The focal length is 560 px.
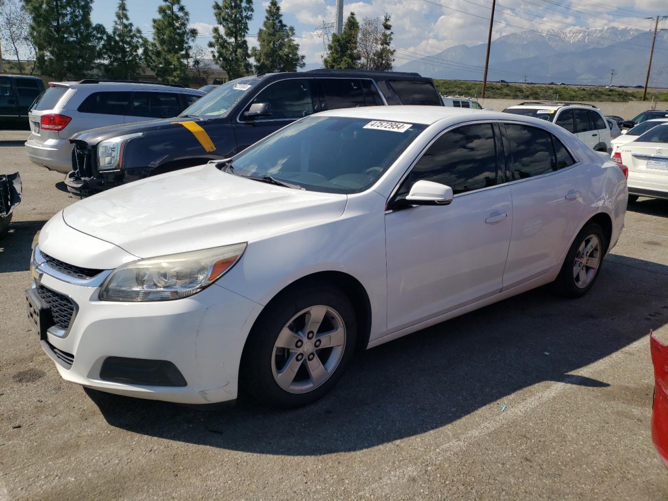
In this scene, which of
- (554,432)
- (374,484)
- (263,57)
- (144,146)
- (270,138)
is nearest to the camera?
(374,484)

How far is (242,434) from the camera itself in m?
2.94

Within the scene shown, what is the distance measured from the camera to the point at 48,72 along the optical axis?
1368 inches

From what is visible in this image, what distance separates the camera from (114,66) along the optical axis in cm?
3744

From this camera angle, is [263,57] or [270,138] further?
[263,57]

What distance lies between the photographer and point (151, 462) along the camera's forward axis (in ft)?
8.87

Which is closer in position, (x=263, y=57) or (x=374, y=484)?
(x=374, y=484)

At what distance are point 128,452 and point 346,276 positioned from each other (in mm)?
1452

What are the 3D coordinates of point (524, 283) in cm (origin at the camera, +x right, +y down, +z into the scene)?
(151, 26, 442)

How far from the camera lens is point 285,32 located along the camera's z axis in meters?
42.6

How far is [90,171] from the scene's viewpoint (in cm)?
630

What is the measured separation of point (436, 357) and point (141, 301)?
84.8 inches

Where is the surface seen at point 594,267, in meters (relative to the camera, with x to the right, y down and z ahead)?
(2.43, 0.16, 5.20)

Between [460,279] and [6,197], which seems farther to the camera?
[6,197]

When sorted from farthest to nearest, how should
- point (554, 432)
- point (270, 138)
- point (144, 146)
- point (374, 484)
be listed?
1. point (144, 146)
2. point (270, 138)
3. point (554, 432)
4. point (374, 484)

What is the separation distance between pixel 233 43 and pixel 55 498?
144 feet

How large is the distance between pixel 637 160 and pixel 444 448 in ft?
26.8

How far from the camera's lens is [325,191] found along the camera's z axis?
3.46m

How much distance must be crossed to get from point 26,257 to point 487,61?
35.1m

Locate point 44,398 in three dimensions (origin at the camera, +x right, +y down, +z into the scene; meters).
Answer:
(-1.68, 0.86, 3.22)

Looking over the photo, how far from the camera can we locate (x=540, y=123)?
15.4 feet

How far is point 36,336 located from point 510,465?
3.22 m

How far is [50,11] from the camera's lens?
111ft
